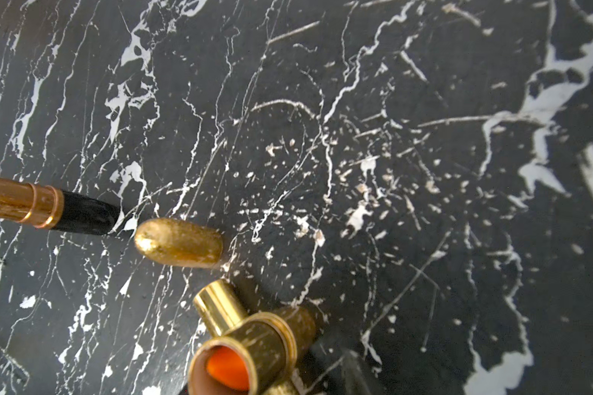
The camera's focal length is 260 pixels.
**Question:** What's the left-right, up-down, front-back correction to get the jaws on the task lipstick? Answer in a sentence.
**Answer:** Using the gripper's own axes, the move from the fingertips to the task lipstick is 12 mm to the left, 31 mm up and 22 mm back.

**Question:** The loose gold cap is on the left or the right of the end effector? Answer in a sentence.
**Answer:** In this image, the loose gold cap sits on the gripper's left.

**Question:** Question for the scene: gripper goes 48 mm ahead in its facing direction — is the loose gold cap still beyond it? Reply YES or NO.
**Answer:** NO

